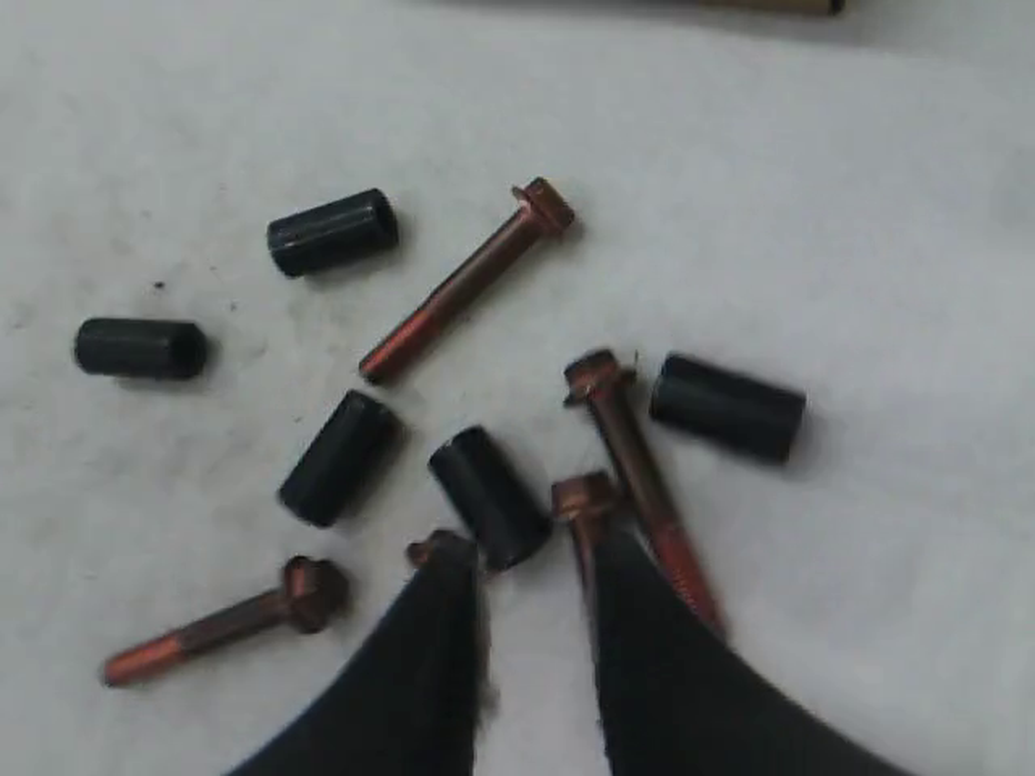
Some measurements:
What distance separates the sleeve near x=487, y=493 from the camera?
Approximately 20.2 cm.
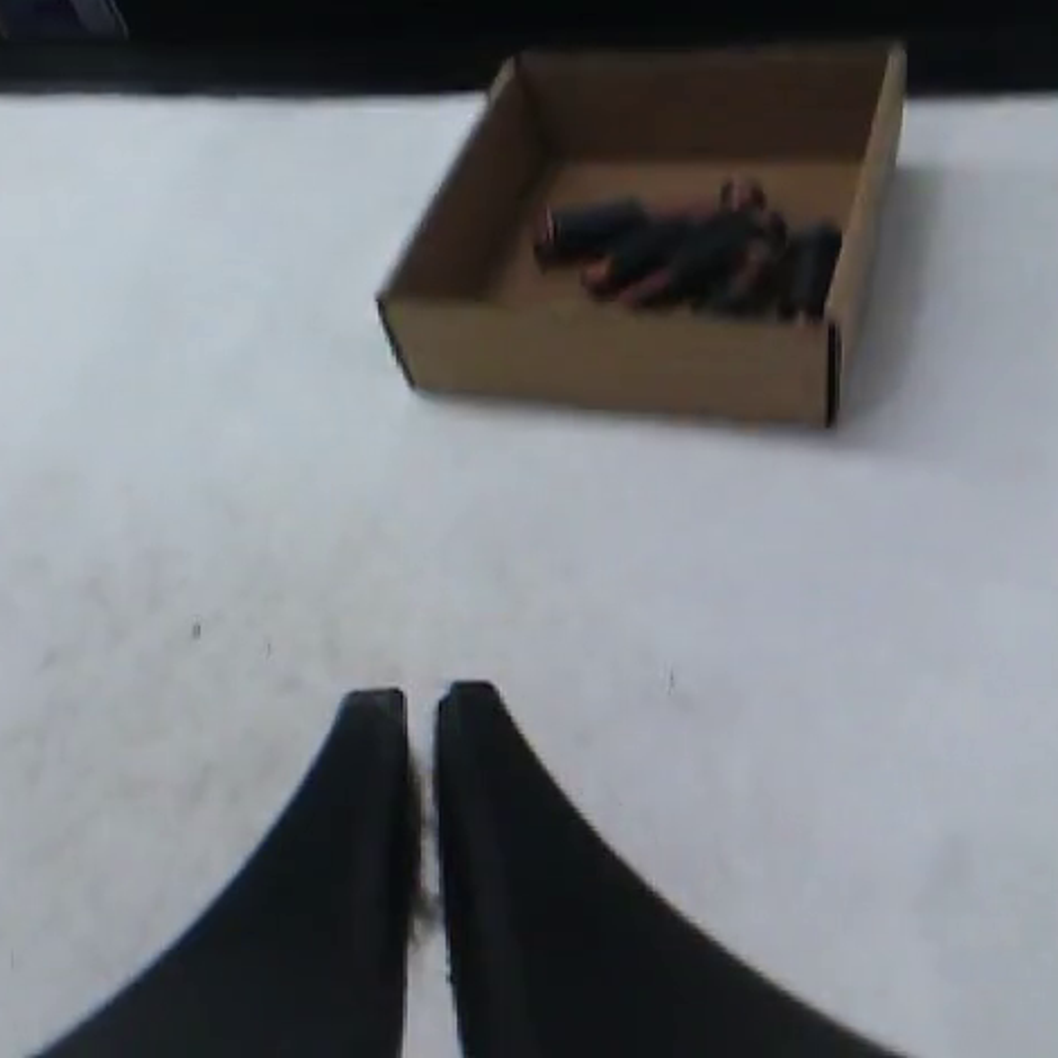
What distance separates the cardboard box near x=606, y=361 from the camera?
Approximately 36.3 cm.
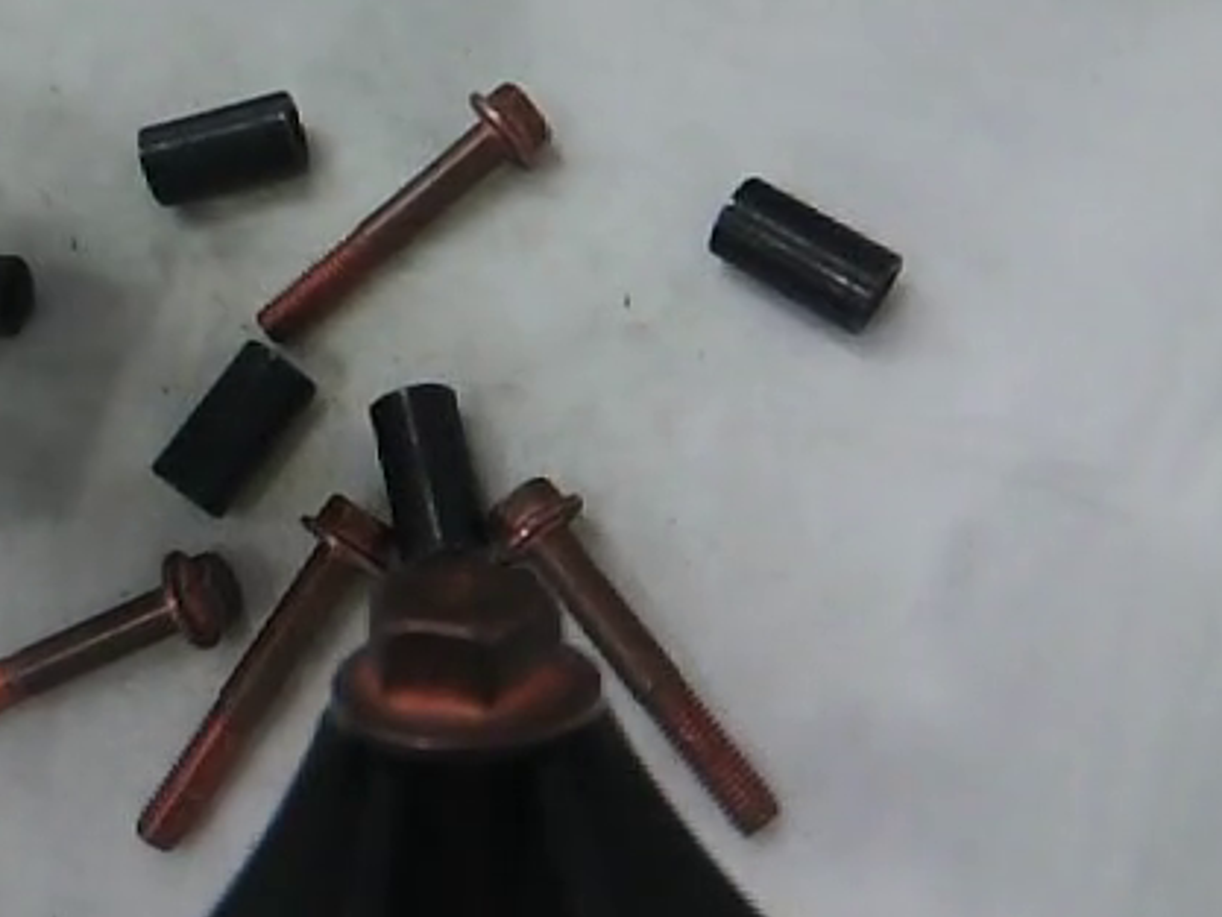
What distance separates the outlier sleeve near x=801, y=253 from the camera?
Approximately 27.9 cm.
